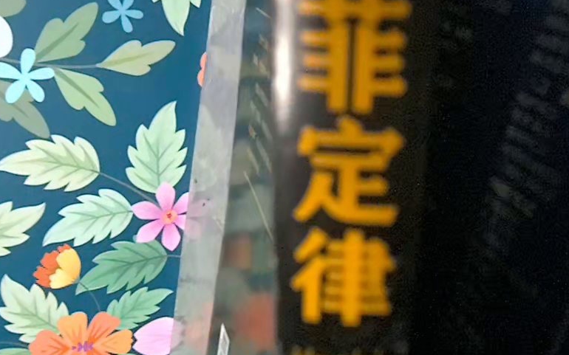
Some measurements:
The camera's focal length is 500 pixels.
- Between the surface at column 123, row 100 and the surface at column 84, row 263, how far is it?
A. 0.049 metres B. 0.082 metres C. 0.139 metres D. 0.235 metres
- C
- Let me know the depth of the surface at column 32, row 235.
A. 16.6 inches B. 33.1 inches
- A
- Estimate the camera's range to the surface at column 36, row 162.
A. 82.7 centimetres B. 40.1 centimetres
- B
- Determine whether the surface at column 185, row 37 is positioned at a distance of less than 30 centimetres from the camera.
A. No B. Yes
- A
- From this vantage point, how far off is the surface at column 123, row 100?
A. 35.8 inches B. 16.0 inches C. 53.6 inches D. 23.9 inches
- B
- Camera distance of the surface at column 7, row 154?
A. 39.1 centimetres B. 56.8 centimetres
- A
